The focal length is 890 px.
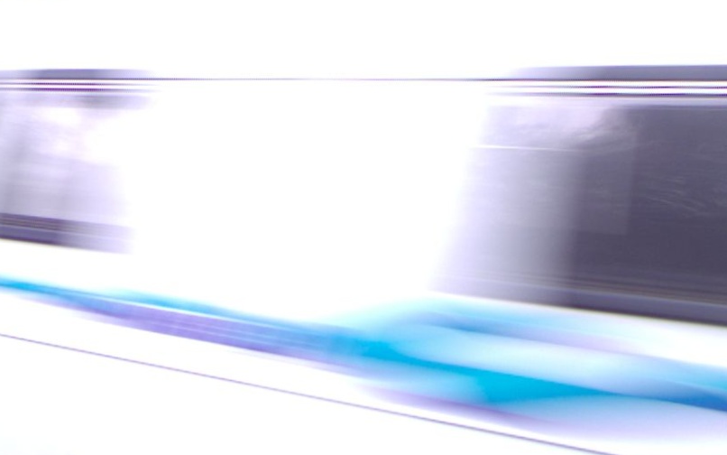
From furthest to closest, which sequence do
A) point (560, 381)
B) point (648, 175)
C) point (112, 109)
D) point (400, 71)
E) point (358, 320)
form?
point (648, 175)
point (112, 109)
point (400, 71)
point (358, 320)
point (560, 381)

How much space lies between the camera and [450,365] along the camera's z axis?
204 centimetres

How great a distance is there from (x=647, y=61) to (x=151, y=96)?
49.6 inches

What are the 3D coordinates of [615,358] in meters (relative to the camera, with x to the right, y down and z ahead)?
(0.51, 0.26, 1.96)

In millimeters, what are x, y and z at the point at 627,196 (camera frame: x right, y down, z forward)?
(1009, -112, 3780)

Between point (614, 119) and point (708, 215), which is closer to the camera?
point (614, 119)

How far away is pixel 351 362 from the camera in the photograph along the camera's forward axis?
83.2 inches

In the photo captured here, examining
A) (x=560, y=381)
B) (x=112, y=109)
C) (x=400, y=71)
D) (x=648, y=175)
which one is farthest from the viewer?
(x=648, y=175)

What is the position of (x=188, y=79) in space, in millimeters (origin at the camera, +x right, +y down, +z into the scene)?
(-499, -404, 2496)

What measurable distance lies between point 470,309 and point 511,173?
0.31 metres

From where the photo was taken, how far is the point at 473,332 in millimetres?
2041

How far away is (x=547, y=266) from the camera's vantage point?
3858 millimetres

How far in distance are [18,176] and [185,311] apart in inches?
33.2

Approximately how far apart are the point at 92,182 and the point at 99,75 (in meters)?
0.31

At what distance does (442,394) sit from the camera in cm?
203

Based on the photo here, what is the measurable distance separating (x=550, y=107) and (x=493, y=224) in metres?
0.29

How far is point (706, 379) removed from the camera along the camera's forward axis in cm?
191

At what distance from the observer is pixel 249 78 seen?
7.93 feet

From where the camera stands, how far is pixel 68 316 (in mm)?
2408

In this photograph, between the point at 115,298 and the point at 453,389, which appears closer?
the point at 453,389

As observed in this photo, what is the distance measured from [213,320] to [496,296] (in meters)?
0.70

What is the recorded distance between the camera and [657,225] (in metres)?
3.73

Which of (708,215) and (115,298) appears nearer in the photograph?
(115,298)
